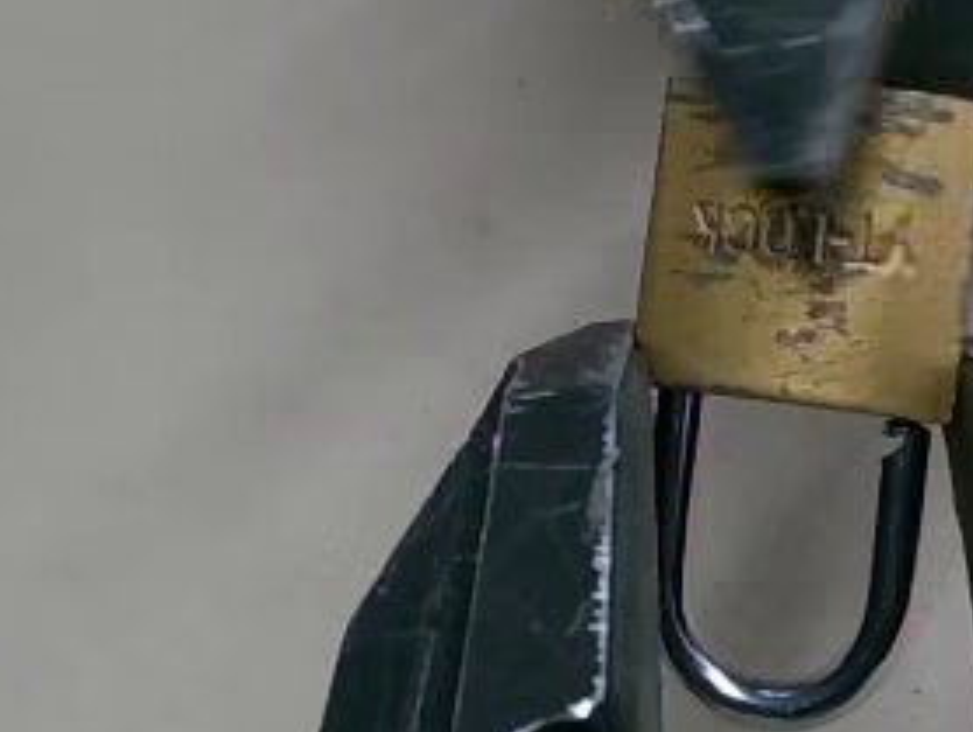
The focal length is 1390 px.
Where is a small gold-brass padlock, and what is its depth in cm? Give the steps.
Pixel: (778, 299)
Edges: (651, 222), (967, 263)
Span in pixels = √((967 − 651)² + (263 − 222)²) = 319 px
Real span ≈ 2.3 cm
Depth = focal length × real span ÷ span in pixels = 1390 × 2.3 ÷ 319 = 10.0 cm
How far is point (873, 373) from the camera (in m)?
0.097
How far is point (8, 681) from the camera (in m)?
0.166
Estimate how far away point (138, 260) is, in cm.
18.6
